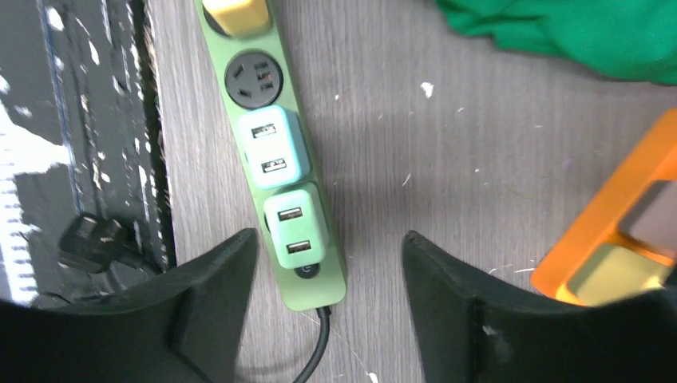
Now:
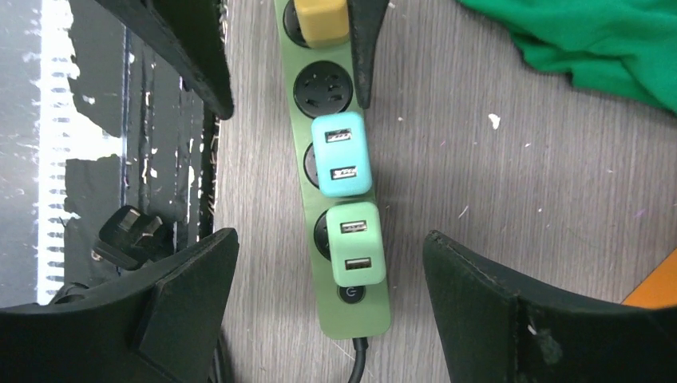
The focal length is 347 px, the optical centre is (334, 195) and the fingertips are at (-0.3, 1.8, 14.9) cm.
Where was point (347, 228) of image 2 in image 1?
[284, 216]
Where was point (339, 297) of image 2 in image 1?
[296, 273]
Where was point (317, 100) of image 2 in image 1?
[249, 90]
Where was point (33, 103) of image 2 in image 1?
out of view
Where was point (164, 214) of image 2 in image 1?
[123, 215]
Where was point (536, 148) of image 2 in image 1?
[469, 111]
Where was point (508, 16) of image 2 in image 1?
out of view
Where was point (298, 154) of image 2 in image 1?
[238, 145]
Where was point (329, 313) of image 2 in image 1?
[289, 289]
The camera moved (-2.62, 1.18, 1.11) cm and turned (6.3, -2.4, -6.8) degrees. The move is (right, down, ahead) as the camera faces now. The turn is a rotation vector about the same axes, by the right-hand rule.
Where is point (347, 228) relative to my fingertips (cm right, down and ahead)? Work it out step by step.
In image 1: (284, 216)
Lens distortion: small
Corrected for the turn = (284, 216) rotated by (-6.3, 2.4, 6.8) degrees = (294, 249)
Parallax in x = 294 - 347 = -53 px
Pixels from centre = 294 - 334 = -40 px
Depth = (focal length × move right - pixels from centre × move ahead) / parallax = (347 × (-2.62) - (-40) × 1.11) / (-53) = (-909.14 - (-44.4)) / (-53) = -864.74 / (-53) = 16.3 cm
Right of the camera = (x - centre x) × depth / focal length = (347 - 334) × 16.3 / 347 = 0.6 cm
Down from the camera = (y - centre y) × depth / focal length = (228 - 195) × 16.3 / 347 = 1.6 cm
Offset = (right, down, depth) - fingertips = (0.6, 1.6, 16.3) - (-0.3, 1.8, 14.9) = (0.9, -0.2, 1.4) cm
Between the fingers? maybe
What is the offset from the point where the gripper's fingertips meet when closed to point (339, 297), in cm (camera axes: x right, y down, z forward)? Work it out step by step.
In image 1: (296, 273)
Lens distortion: small
Corrected for the turn = (296, 273) rotated by (-6.3, 2.4, 6.8) degrees = (298, 309)
Parallax in x = 298 - 339 = -41 px
Pixels from centre = 298 - 334 = -36 px
Depth = (focal length × move right - pixels from centre × move ahead) / parallax = (347 × (-2.62) - (-36) × 1.11) / (-41) = (-909.14 - (-39.96)) / (-41) = -869.18 / (-41) = 21.2 cm
Right of the camera = (x - centre x) × depth / focal length = (339 - 334) × 21.2 / 347 = 0.3 cm
Down from the camera = (y - centre y) × depth / focal length = (297 - 195) × 21.2 / 347 = 6.2 cm
Offset = (right, down, depth) - fingertips = (0.3, 6.2, 21.2) - (-0.3, 1.8, 14.9) = (0.6, 4.4, 6.3) cm
Between the fingers? no
